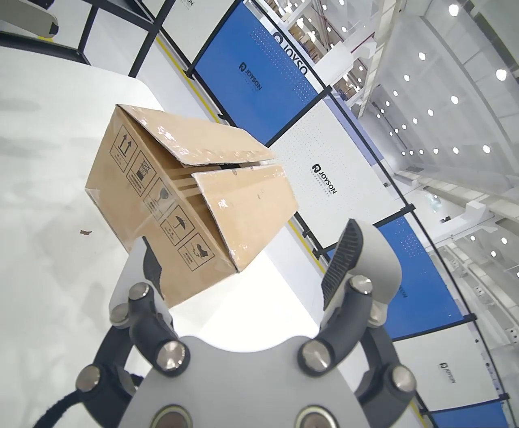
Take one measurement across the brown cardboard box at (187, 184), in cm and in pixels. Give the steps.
Physical size ≈ 23.5 cm
Opposite edges: (130, 106), (247, 265)
Apparent size = √((247 - 130)² + (265 - 106)²) = 197 px
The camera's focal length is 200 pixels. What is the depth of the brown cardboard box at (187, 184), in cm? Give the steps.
Depth = focal length · physical size / apparent size = 200 · 23.5 / 197 = 23.9 cm
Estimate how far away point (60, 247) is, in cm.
24.8
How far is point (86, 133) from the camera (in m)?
0.353
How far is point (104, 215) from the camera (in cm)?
29.3
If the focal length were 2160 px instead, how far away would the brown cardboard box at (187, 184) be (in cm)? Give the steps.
Depth = focal length · physical size / apparent size = 2160 · 23.5 / 197 = 257.7 cm
